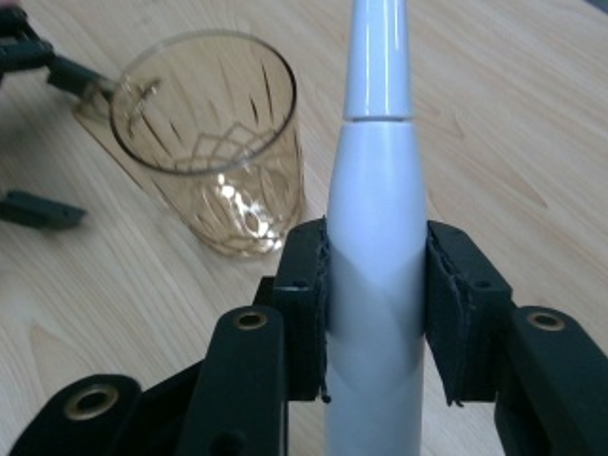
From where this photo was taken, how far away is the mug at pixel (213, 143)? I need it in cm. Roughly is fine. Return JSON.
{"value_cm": 25}
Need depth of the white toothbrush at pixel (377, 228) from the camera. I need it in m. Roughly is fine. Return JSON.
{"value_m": 0.09}
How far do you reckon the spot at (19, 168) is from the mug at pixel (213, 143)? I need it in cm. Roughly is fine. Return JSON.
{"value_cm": 15}
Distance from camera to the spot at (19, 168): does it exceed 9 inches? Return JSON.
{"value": true}
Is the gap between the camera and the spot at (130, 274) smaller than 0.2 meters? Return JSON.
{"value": false}
